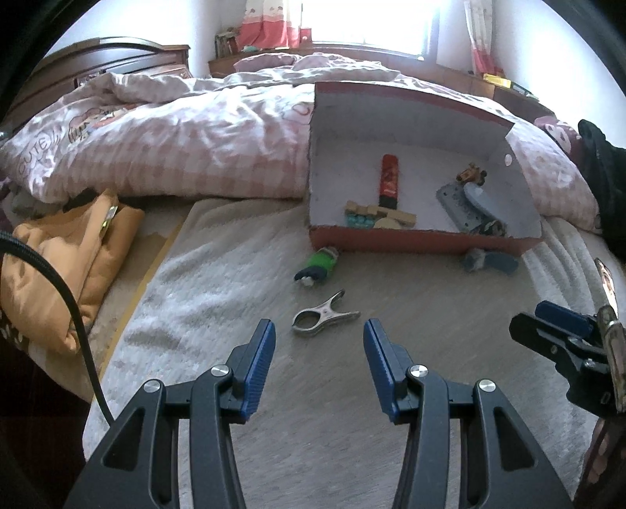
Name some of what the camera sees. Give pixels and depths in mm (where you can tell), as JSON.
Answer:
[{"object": "orange cloth", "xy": [58, 251]}, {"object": "red cardboard box", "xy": [422, 240], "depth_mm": 201}, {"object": "green toy", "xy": [319, 267], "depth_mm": 198}, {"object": "red tube", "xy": [389, 181], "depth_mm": 249}, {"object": "pink checked duvet", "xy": [176, 145], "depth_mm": 259}, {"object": "metal clip", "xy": [322, 314], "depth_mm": 175}]

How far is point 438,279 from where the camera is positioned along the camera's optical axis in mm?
208

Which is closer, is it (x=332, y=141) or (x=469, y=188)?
(x=469, y=188)

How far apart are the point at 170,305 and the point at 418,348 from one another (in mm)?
216

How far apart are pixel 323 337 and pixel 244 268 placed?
10.2 centimetres

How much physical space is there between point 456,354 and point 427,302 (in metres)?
0.053

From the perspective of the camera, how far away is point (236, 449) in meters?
0.114

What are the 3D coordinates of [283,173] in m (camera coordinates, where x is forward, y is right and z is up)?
(0.271, -0.042, 0.106)

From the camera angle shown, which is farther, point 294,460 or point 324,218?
point 324,218

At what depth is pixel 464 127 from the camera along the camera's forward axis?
23.8 centimetres

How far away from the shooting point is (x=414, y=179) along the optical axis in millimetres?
265

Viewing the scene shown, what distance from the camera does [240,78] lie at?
1.503ft

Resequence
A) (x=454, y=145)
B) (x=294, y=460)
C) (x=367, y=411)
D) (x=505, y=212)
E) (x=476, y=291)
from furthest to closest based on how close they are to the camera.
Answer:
(x=454, y=145)
(x=505, y=212)
(x=476, y=291)
(x=367, y=411)
(x=294, y=460)

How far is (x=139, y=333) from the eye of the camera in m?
0.168

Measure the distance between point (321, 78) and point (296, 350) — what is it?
56.1 centimetres

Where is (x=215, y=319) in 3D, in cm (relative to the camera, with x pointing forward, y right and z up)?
(18.3, -8.5, -4.7)

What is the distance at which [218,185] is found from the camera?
0.270 meters

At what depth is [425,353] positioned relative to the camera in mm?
160
